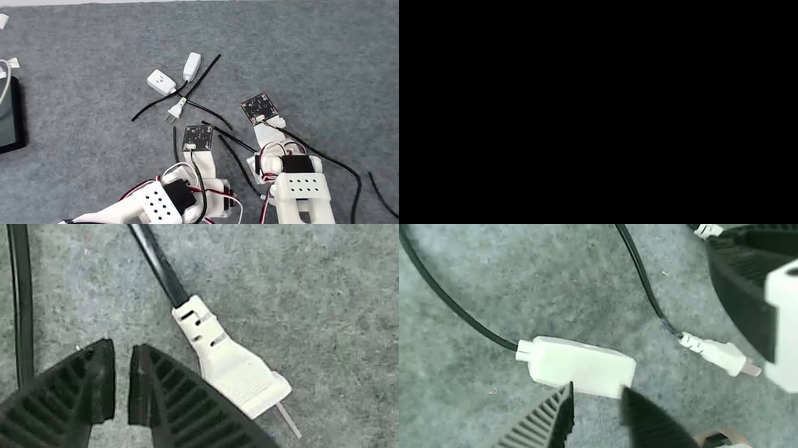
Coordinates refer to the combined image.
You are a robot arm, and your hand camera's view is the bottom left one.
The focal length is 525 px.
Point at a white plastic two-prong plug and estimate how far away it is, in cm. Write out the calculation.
Position in the image: (232, 367)
Endpoints: (172, 310), (298, 429)
Size in pixels = sqrt((298 - 172)**2 + (429 - 310)**2) = 173 px
True size ~ 5.3 cm
Depth = focal length * true size / size in pixels = 525 * 5.3 / 173 = 16.1 cm
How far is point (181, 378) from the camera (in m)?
0.117
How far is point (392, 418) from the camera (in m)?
0.173
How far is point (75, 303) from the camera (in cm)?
15.6
